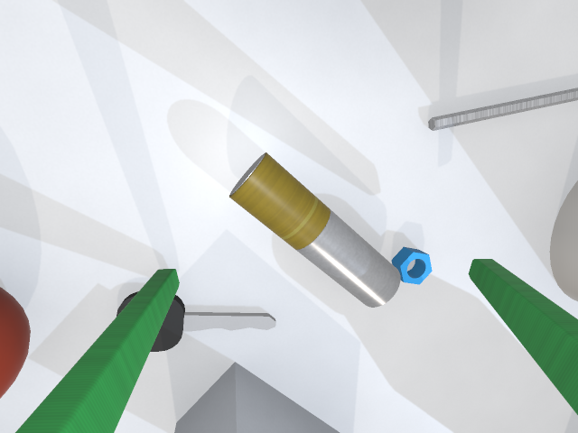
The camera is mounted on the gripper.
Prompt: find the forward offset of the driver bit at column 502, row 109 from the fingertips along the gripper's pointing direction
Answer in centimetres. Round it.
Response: 4

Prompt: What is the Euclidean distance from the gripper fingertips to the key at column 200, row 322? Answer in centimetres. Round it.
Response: 5

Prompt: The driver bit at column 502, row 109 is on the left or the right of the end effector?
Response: right

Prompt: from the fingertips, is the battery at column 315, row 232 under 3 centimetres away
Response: yes

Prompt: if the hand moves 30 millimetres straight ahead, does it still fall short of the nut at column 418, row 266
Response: no

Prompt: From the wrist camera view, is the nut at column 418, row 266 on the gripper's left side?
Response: no

